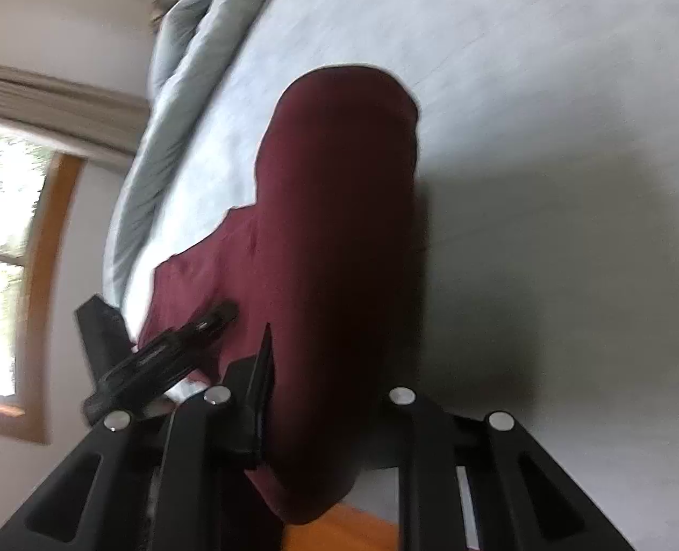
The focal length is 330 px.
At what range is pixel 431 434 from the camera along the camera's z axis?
0.230 ft

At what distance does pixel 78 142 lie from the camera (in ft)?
3.566

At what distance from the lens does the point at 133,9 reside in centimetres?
124.6

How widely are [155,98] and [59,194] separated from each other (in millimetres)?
696

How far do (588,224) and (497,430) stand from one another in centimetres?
12.7

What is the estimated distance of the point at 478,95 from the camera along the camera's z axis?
0.632 ft

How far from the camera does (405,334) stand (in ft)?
0.691

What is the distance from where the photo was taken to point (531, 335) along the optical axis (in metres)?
0.150

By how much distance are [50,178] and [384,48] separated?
164.8 cm

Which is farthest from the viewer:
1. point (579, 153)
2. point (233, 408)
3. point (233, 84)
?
point (233, 84)

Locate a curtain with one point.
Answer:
(30, 100)

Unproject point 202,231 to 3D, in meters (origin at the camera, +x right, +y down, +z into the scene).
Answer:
(-0.239, -0.076, 0.542)

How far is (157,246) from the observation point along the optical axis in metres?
0.731

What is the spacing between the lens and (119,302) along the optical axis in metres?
0.866

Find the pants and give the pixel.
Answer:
(340,251)

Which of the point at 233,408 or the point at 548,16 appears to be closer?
the point at 233,408

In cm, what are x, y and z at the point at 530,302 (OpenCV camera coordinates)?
(10.1, 1.6, 15.4)

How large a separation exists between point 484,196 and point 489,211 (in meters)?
0.010

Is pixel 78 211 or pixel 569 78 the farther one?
pixel 78 211
